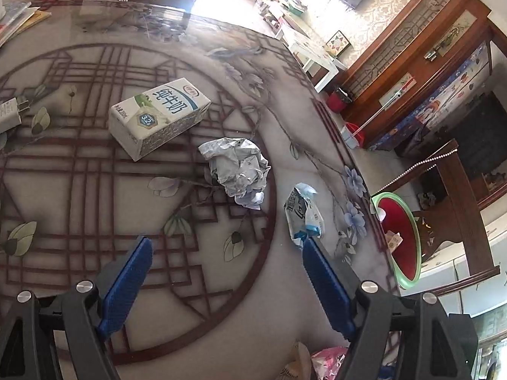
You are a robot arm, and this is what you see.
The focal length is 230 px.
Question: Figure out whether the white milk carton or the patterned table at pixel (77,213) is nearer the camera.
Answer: The patterned table.

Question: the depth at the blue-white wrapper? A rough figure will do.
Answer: Approximately 25 centimetres.

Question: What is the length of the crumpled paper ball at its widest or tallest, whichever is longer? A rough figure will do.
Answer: Approximately 8 centimetres.

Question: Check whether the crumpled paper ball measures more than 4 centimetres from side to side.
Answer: Yes.

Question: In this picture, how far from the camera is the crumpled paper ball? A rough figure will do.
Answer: Approximately 23 centimetres.

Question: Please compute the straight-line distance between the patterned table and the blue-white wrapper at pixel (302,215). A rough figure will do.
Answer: Approximately 23 centimetres.

